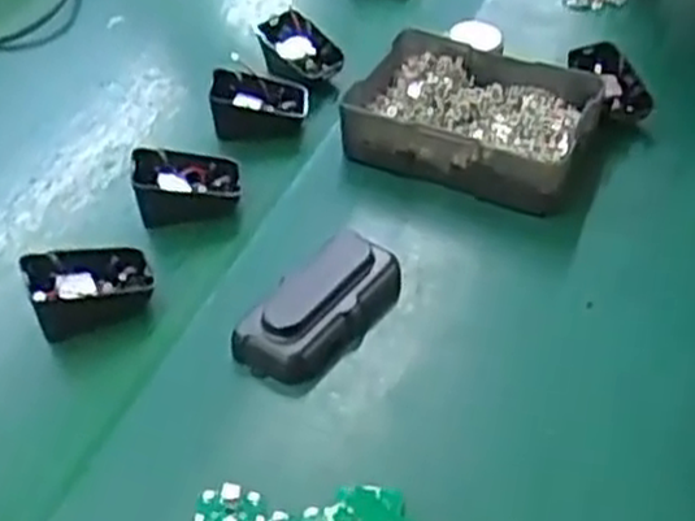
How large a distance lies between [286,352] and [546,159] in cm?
23.0

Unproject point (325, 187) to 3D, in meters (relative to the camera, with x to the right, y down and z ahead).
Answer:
(-0.014, -0.049, 0.645)

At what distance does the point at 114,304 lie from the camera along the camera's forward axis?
570 millimetres

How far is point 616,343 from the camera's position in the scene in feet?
1.780

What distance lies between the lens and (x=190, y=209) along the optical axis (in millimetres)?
631

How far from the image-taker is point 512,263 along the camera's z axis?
1.940 ft

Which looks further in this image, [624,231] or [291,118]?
[291,118]

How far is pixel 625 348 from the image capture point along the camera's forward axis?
541 millimetres

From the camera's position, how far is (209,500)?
18.39 inches

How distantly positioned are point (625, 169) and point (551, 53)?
0.230m

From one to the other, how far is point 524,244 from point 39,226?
319mm

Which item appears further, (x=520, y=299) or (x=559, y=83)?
(x=559, y=83)

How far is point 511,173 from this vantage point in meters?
0.611

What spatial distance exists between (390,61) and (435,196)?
12.4 cm

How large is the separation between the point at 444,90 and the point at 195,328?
27.1cm

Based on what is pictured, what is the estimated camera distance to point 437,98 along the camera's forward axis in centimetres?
69.6

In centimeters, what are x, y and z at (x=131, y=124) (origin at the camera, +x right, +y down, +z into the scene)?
(-16.3, -10.4, 74.6)

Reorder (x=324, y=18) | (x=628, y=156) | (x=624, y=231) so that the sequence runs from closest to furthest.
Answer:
1. (x=624, y=231)
2. (x=628, y=156)
3. (x=324, y=18)

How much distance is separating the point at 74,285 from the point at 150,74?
0.278 meters

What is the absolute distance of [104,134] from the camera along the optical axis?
733 millimetres

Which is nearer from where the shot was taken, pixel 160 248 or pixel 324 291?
pixel 324 291

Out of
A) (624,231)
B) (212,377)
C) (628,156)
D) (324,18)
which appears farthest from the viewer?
(324,18)

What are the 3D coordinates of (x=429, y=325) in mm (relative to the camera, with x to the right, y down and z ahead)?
(49, 38, 560)
